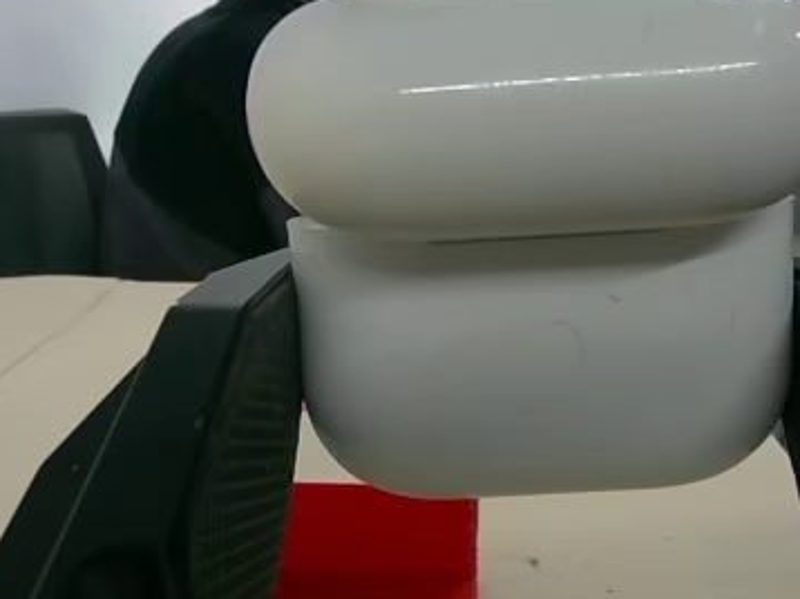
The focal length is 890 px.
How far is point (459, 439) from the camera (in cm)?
8.5
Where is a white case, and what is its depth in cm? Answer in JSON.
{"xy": [539, 260], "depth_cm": 8.3}
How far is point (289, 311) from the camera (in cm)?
8.8
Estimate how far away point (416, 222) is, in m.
0.08
